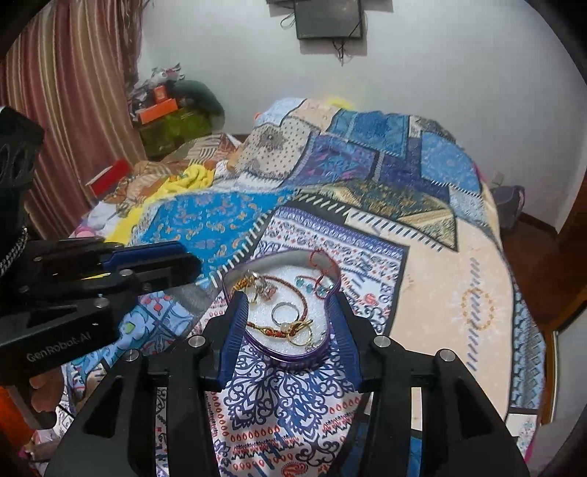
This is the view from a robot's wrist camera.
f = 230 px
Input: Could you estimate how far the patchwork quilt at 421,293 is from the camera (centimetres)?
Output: 20.1 centimetres
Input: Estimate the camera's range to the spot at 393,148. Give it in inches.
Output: 23.0 inches
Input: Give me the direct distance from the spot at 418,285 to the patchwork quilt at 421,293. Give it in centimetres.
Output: 1.1 centimetres
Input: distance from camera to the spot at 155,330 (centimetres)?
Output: 18.8 centimetres
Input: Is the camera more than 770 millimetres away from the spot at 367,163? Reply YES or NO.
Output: NO
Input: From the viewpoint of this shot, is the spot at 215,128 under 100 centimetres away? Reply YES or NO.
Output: NO
